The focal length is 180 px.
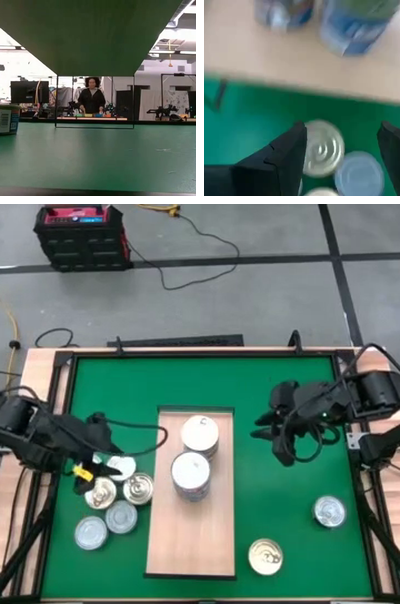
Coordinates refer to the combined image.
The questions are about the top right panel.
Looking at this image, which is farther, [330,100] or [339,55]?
[330,100]

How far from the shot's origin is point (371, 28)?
0.589 ft

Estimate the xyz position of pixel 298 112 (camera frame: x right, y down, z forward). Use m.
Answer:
(-0.006, 0.029, 0.359)

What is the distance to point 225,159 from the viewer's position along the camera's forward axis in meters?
0.320

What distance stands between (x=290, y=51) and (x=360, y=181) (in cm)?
23.2

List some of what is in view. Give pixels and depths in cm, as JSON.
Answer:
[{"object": "gold-lidded tin", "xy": [321, 149], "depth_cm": 28.9}, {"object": "bluish tin", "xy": [358, 171], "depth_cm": 28.4}]

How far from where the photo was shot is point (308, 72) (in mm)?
220

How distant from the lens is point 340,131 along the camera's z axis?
0.348 meters

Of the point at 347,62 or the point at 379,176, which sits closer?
the point at 347,62

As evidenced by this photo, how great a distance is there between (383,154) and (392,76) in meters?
0.166

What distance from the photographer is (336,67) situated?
0.225 m

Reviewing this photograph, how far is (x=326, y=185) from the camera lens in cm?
31.2

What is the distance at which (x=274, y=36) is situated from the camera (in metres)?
0.234

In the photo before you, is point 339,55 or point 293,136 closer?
point 293,136

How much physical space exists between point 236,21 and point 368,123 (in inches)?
11.65

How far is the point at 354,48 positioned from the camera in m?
0.212

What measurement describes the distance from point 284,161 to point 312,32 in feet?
0.683

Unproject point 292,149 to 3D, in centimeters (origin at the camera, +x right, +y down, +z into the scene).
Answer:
(-0.4, 2.1, 7.4)
